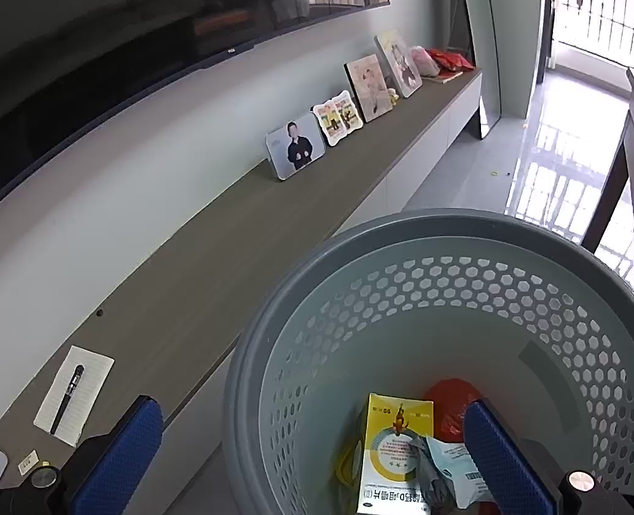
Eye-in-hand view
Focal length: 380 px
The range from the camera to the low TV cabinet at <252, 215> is 79.4 cm.
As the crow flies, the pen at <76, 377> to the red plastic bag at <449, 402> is 60.1 cm.
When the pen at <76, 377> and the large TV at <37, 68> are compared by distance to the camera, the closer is the large TV.
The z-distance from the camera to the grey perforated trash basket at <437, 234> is 25.3 cm.
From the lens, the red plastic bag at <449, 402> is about 32.8 cm away.
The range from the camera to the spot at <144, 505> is 48.6 cm.
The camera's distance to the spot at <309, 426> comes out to 26.0 cm.
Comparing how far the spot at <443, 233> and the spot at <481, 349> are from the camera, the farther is the spot at <481, 349>.
